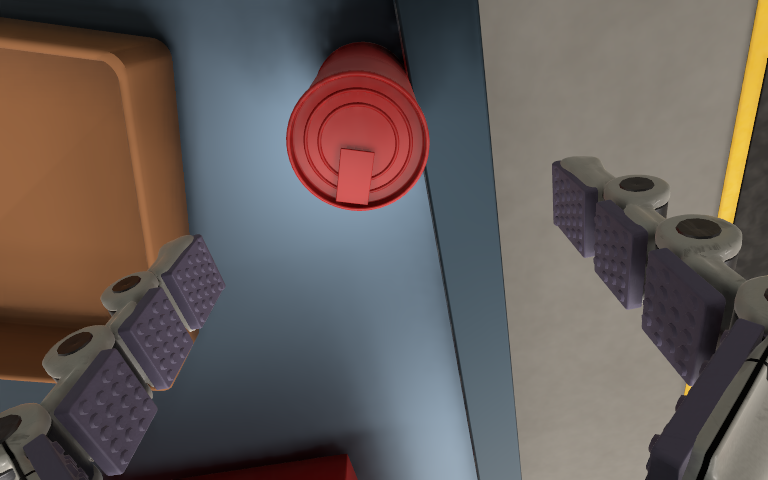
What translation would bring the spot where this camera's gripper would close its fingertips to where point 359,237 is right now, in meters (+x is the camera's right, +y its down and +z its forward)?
(-0.015, 0.003, 0.164)

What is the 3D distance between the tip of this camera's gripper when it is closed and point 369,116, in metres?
0.052

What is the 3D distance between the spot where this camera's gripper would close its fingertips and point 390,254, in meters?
0.172

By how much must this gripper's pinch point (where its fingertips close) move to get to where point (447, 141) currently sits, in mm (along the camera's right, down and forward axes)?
(38, -51, 99)

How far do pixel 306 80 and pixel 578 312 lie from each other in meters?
1.477

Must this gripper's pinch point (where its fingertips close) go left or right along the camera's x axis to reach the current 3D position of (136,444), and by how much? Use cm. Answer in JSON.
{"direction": "left", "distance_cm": 5.6}

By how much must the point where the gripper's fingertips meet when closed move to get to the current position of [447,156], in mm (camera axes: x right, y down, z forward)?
(39, -44, 104)

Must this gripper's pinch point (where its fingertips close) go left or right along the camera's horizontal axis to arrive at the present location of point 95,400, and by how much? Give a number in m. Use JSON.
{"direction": "left", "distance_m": 0.059}

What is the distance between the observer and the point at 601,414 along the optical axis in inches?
69.85

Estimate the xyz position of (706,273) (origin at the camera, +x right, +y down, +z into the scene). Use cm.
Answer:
(6.1, 0.6, 8.4)

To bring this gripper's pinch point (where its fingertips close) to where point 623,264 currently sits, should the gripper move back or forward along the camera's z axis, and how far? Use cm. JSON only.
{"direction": "back", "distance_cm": 4.6}

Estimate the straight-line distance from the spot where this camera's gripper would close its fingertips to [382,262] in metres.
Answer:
0.176

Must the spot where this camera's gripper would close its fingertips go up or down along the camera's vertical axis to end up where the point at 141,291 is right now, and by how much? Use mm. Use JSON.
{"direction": "down", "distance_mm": 19}

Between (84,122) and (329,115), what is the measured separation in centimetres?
18.3

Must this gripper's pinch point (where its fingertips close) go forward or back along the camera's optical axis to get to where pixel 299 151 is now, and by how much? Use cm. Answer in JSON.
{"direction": "forward", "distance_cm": 3.3}

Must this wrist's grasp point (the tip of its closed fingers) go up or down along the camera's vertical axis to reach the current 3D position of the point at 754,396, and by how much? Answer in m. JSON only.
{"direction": "down", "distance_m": 0.026}

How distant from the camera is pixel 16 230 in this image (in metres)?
0.300

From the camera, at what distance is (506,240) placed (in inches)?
53.63

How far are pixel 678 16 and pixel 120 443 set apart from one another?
4.460 feet

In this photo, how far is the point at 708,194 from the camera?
1.297 metres
